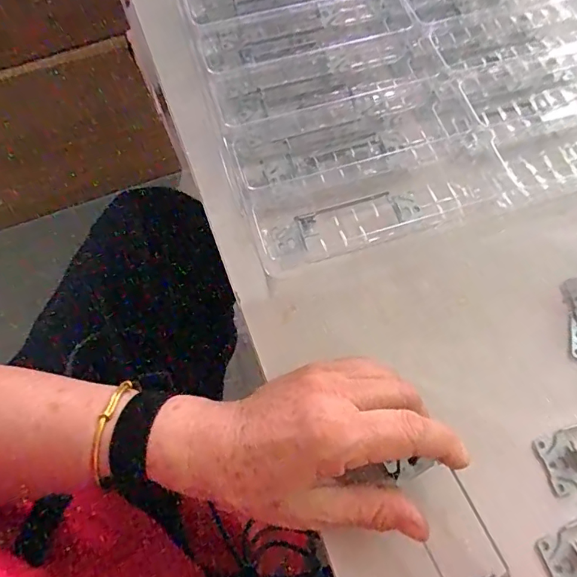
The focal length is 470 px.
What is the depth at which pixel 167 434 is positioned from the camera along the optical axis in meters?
0.278

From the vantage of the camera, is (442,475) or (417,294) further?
(417,294)

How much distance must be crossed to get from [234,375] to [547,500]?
222 millimetres

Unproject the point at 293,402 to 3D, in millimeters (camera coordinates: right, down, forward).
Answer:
(4, 63, 267)

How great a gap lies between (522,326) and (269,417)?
0.624ft

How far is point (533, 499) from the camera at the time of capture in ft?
0.949

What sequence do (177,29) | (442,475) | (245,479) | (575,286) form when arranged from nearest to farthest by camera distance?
(245,479) → (442,475) → (575,286) → (177,29)

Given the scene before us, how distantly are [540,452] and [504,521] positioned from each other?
4.8 centimetres

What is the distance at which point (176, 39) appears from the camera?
0.391 meters

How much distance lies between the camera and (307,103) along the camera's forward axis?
1.192ft

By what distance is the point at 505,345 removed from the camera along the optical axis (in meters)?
0.324

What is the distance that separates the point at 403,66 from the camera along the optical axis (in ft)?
1.237

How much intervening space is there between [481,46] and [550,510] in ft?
1.167

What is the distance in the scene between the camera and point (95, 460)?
0.952ft

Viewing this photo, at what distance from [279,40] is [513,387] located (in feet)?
1.061

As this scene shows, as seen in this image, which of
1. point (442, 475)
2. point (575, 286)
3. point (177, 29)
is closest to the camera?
point (442, 475)

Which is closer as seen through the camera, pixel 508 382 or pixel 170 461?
pixel 170 461

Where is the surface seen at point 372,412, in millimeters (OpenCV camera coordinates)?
(46, 67, 258)

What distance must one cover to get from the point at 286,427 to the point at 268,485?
3.1 centimetres

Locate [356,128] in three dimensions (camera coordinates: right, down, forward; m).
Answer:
(0.053, -0.124, 0.354)

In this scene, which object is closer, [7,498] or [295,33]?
[7,498]

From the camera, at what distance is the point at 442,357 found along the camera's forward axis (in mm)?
326

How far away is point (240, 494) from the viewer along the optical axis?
25.9 centimetres
